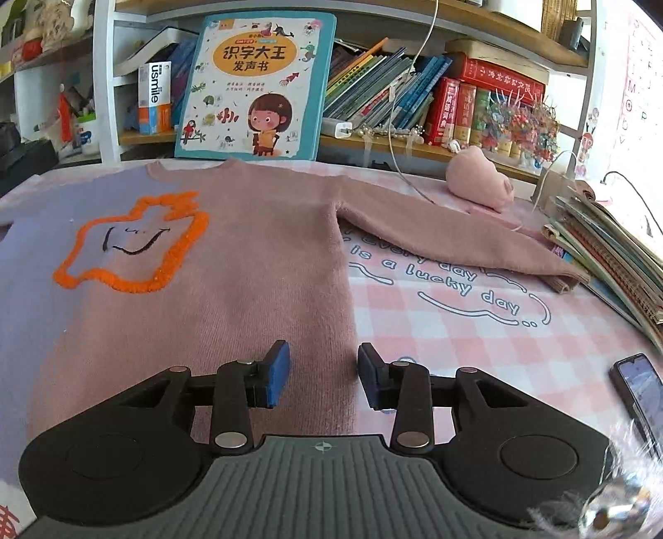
Question: Which of the surface at (x=227, y=219) and the surface at (x=425, y=127) is at the front, depth-wise?
Answer: The surface at (x=227, y=219).

Question: Which of the surface at (x=188, y=238) and the surface at (x=174, y=307) is at the front, depth-wise?
Answer: The surface at (x=174, y=307).

Question: Which of the surface at (x=388, y=100) and the surface at (x=417, y=265) is at the front, depth-wise?
Answer: The surface at (x=417, y=265).

Question: Work out how far the surface at (x=394, y=333) is from the camera's viewpoint. (in millimetres) No need to be exact.
Answer: 199 millimeters.

